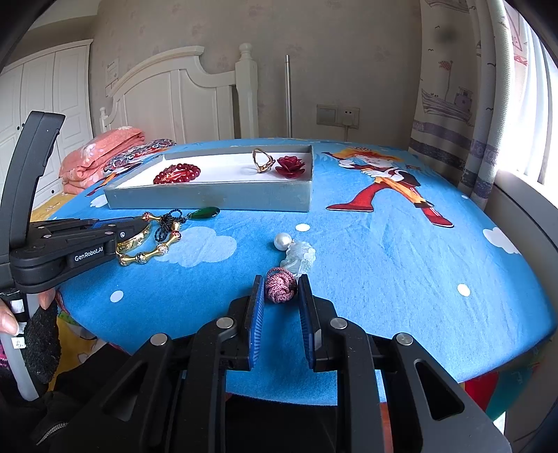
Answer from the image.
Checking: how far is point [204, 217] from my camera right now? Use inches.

8.1 inches

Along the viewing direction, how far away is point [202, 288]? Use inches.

5.3 inches

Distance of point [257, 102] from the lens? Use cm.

83.8 centimeters

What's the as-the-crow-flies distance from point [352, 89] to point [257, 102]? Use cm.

41.4 centimeters

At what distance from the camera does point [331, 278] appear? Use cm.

13.8 centimeters

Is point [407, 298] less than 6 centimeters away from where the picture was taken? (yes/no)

No

